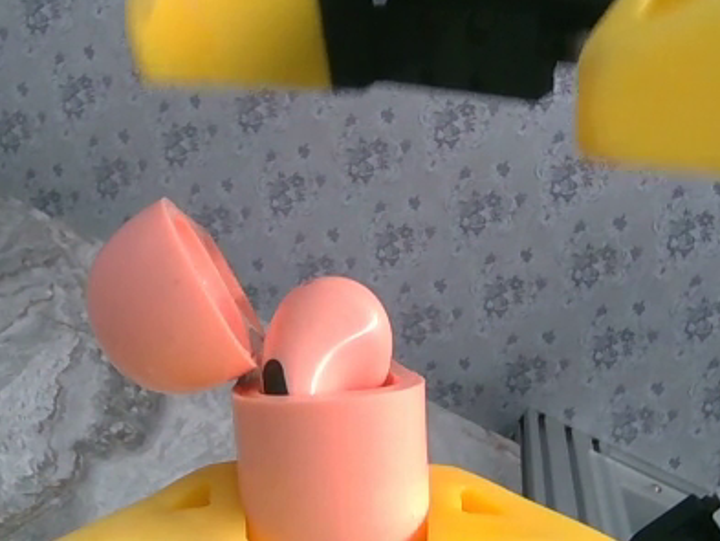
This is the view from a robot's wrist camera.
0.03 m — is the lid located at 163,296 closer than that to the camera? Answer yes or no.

No.

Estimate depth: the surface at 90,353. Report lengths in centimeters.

About 53.3 cm.

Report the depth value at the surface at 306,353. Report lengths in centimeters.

About 7.7 cm.

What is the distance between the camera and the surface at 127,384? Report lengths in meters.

About 0.523 m.

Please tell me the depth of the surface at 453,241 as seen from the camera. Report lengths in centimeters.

About 69.0 cm.

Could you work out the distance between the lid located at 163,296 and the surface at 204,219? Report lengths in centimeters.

About 66.8 cm.

